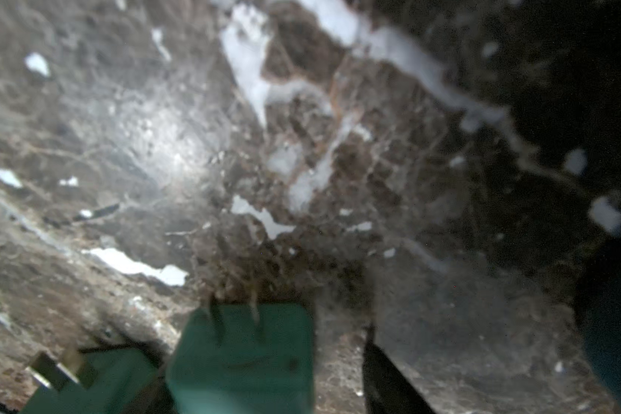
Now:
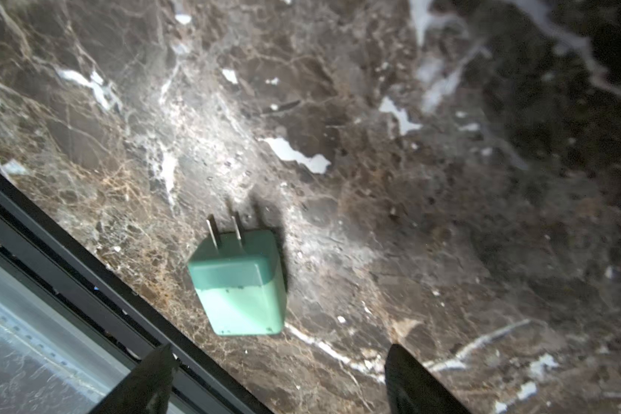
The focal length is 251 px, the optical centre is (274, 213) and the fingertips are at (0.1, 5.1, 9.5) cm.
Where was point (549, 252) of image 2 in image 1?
[486, 352]
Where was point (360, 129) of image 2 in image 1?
[214, 235]
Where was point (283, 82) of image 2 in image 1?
[85, 183]
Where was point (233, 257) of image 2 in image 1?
out of view
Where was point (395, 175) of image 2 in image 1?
[276, 284]
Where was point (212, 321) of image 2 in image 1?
out of view
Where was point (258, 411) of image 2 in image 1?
out of view
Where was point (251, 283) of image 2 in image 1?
out of view
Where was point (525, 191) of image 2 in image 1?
[447, 294]
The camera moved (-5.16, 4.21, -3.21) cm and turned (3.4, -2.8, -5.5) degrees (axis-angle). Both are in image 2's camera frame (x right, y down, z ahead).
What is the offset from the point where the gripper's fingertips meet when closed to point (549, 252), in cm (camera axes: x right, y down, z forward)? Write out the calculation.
Match in image 1: (486, 352)
Lens distortion: small
Corrected for the turn = (486, 352) rotated by (-3.4, 2.8, 5.5) degrees = (500, 401)
Shift in y = 401 - 252 = 149 px
Pixels from centre = 401 - 213 = 188 px
Depth = (focal length * move down - pixels from centre * move ahead) / shift = (251 * 4.21 - 188 * (-3.21)) / 149 = (1056.71 - (-603.48)) / 149 = 1660.19 / 149 = 11.1 cm
Right of the camera = (x - centre x) * depth / focal length = (549 - 274) * 11.1 / 251 = 12.2 cm
Down from the camera = (y - centre y) * depth / focal length = (252 - 213) * 11.1 / 251 = 1.7 cm
From the fingertips = (right, down, depth) - fingertips = (12.2, 1.7, 11.1) - (0.1, 5.1, 9.5) = (12.1, -3.4, 1.6) cm
If I closed now, would that point be between the fingertips? no
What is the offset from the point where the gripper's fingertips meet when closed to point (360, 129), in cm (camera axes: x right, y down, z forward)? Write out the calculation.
Match in image 1: (214, 235)
Lens distortion: small
Corrected for the turn = (214, 235) rotated by (-3.4, 2.8, 5.5) degrees = (224, 245)
Shift in x = 224 - 360 = -136 px
Pixels from centre = 224 - 274 = -50 px
Depth = (focal length * move right - pixels from centre * move ahead) / shift = (251 * (-5.16) - (-50) * (-3.21)) / (-136) = (-1295.16 - 160.5) / (-136) = -1455.66 / (-136) = 10.7 cm
Right of the camera ≈ 3.7 cm
Down from the camera ≈ -3.3 cm
From the fingertips = (right, down, depth) - fingertips = (3.7, -3.3, 10.7) - (0.1, 5.1, 9.5) = (3.6, -8.4, 1.2) cm
If I closed now, would that point be between the fingertips? no
